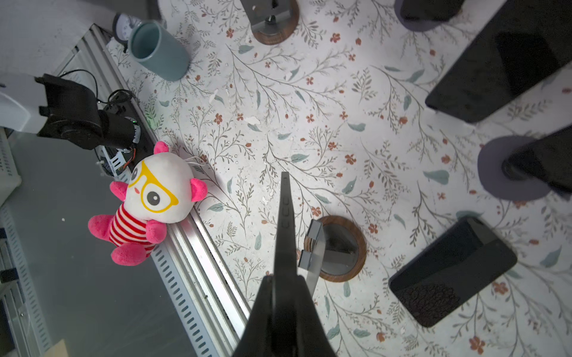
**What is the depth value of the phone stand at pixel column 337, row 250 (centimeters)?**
I'd estimate 28.9 cm.

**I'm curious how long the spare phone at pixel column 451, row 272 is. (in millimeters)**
I'd guess 148 mm.

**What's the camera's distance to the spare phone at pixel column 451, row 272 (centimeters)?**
About 26.5 cm from the camera.

